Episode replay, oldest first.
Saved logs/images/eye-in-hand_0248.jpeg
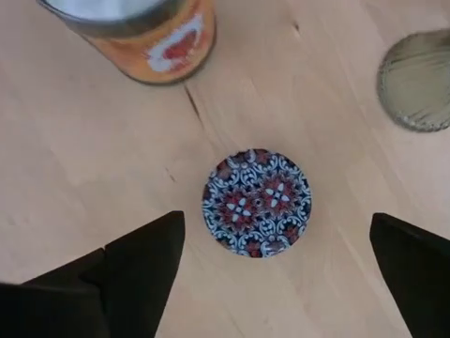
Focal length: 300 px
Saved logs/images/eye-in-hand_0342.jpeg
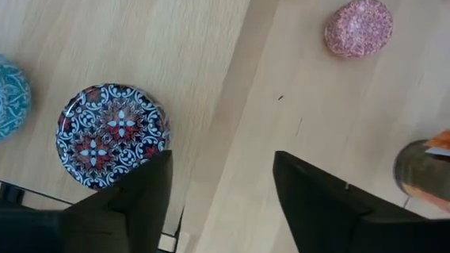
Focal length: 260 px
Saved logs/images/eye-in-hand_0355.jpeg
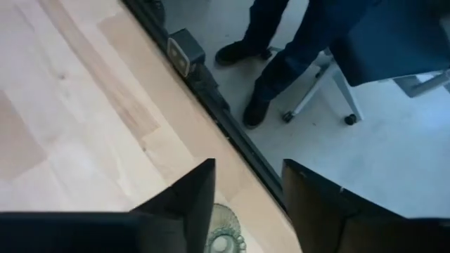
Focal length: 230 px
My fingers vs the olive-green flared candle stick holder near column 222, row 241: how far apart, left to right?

Left by 1.7 centimeters.

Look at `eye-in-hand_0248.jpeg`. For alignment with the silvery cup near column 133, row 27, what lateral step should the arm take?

Left by 5.8 centimeters.

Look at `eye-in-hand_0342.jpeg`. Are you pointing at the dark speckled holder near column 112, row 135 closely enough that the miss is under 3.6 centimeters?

No.

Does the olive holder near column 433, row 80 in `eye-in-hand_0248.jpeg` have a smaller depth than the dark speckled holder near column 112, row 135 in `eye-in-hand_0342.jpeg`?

No.

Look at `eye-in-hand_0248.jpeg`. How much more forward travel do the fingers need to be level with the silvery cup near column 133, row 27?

4.1 centimeters.

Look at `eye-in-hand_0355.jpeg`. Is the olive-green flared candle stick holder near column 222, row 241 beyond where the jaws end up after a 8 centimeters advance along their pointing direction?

Yes.

